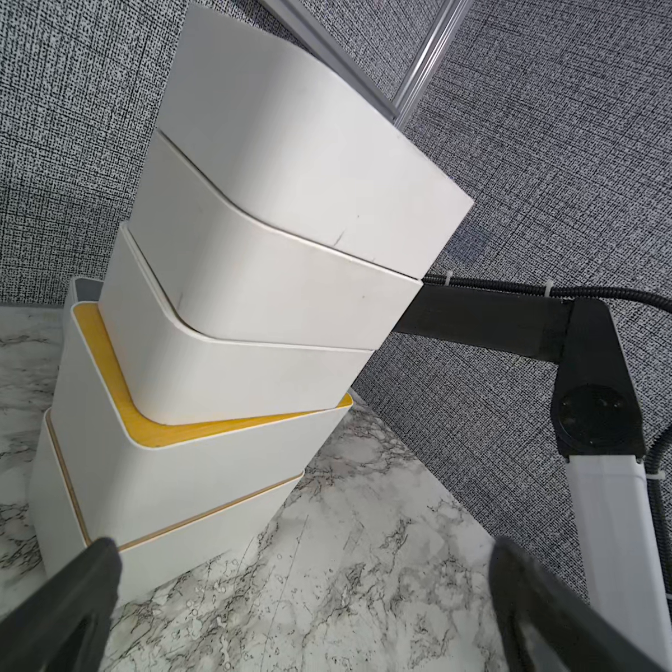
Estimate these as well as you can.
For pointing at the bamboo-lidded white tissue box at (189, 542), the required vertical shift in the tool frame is down.
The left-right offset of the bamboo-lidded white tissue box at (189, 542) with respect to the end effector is 8.6 centimeters to the left.
